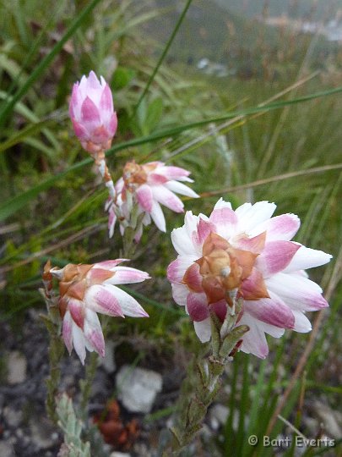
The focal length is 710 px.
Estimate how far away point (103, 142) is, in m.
0.201
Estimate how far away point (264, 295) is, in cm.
15.0
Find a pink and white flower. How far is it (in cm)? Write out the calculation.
Pixel: (245, 272)
Endpoints: (172, 234), (319, 309)
Size in the image = √((319 - 172)² + (309 - 234)²) = 165 px
True size ≈ 3.6 cm
Distance from the camera = focal length × true size / size in the image = 710 × 3.6 / 165 = 15.5 cm
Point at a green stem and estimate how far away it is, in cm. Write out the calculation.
Pixel: (206, 380)
Endpoints: (176, 454), (238, 304)
Size in the image = √((238 - 176)² + (454 - 304)²) = 162 px
True size ≈ 3.7 cm
Distance from the camera = focal length × true size / size in the image = 710 × 3.7 / 162 = 16.2 cm
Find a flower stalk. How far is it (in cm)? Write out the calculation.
Pixel: (53, 342)
Endpoints: (48, 261), (55, 421)
Size in the image = √((55 - 48)² + (421 - 261)²) = 160 px
True size ≈ 4.3 cm
Distance from the camera = focal length × true size / size in the image = 710 × 4.3 / 160 = 19.1 cm
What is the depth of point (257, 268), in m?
0.153
